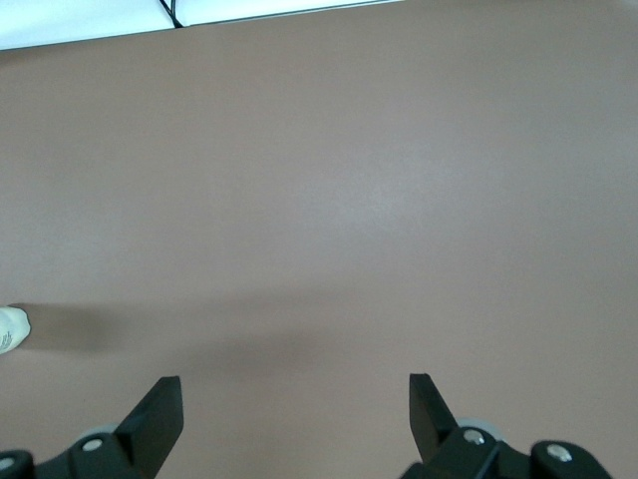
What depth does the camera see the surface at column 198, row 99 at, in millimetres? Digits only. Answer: 615
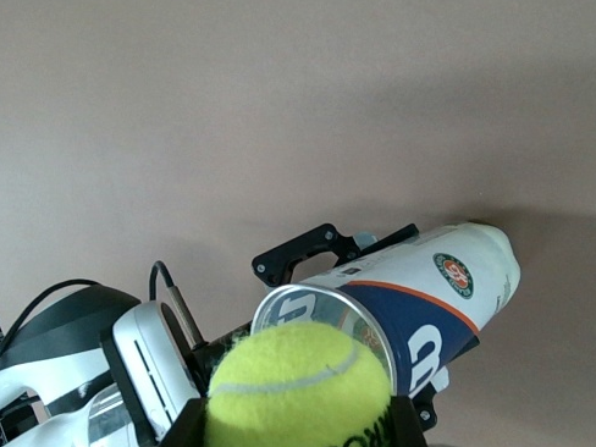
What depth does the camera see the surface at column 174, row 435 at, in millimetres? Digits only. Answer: 130
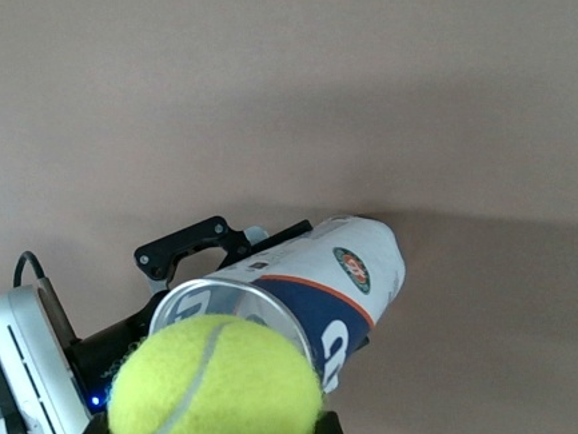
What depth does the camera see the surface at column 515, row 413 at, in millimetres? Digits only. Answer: 375
